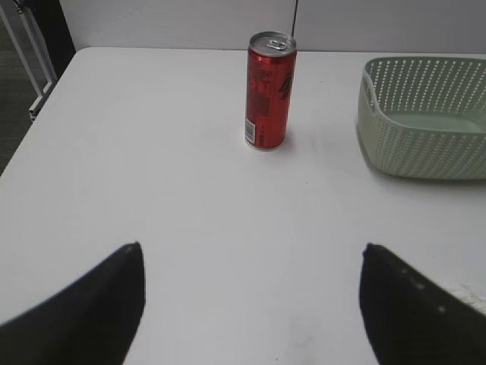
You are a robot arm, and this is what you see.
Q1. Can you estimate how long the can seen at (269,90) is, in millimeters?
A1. 149

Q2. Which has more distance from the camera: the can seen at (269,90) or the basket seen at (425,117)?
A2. basket

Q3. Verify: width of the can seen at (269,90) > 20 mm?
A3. yes

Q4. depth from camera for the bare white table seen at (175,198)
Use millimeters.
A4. 454

